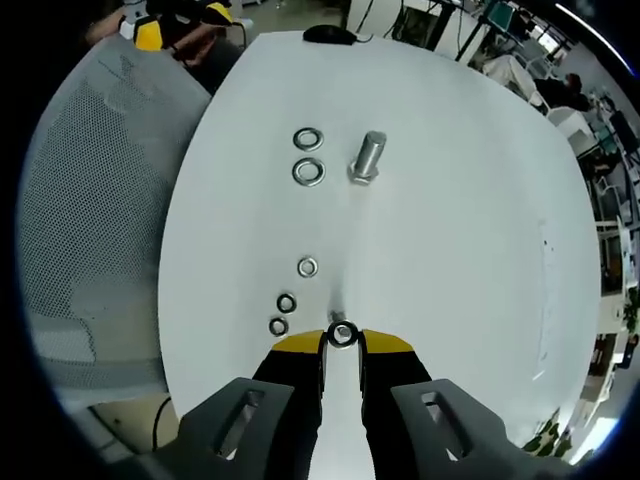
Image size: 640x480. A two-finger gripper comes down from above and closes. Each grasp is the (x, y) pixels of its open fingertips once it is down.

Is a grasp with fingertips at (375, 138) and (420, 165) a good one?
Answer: No

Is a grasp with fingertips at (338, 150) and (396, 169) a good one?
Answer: Yes

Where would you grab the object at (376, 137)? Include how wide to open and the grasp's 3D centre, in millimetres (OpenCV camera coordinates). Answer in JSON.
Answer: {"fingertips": [[337, 149], [398, 167]], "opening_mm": 62, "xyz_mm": [32, -78, 192]}

